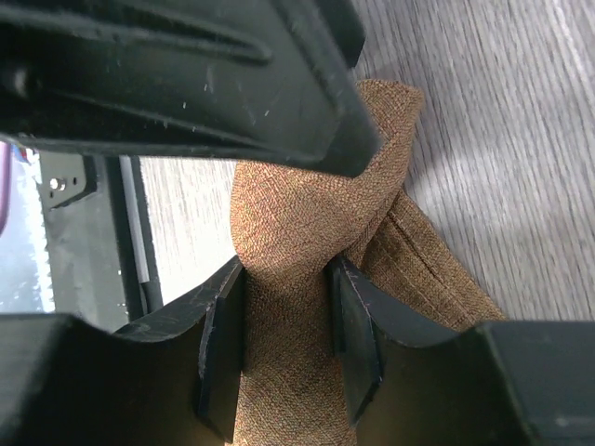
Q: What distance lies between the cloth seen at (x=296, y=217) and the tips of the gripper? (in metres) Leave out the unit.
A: 0.037
